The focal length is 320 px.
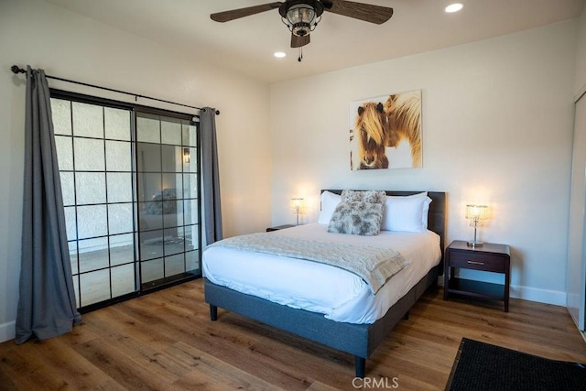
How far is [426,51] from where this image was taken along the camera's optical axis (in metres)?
3.83

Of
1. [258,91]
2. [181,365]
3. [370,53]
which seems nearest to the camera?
[181,365]

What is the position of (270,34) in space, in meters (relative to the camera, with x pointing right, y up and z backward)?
(-0.24, 1.70, -3.37)

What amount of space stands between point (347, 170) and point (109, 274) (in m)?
3.17

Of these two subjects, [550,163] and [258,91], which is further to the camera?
[258,91]

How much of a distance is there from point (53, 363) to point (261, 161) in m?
3.55

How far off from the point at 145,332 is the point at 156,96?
98.6 inches

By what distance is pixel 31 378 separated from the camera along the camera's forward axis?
212 cm

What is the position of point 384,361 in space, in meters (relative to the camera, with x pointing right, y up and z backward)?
(0.65, -1.18, -2.27)

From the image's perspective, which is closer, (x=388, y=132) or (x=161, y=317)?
(x=161, y=317)

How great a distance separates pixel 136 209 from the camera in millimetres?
3523

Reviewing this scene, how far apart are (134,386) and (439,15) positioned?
3853 millimetres

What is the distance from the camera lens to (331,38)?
3.49m

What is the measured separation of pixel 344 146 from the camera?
4496 mm

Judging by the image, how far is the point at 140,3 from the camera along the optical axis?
2.79 m

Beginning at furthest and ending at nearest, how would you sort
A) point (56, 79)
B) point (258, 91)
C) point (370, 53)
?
1. point (258, 91)
2. point (370, 53)
3. point (56, 79)

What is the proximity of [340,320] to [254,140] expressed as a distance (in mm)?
3456

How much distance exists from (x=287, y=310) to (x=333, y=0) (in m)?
2.24

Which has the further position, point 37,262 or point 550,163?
point 550,163

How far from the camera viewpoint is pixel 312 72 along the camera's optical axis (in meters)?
4.65

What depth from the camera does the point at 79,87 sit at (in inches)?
118

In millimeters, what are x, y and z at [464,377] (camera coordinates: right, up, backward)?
(1105, -1173, -2057)

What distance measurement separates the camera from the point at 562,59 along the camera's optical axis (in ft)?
10.3
